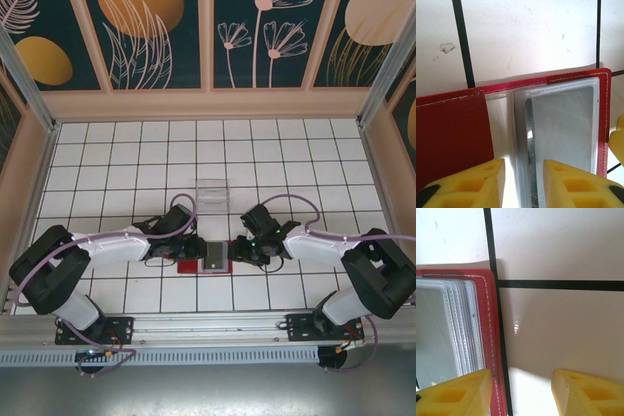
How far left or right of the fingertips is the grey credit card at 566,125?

1.1 in right.

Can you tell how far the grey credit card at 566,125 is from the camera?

Approximately 4.6 in.

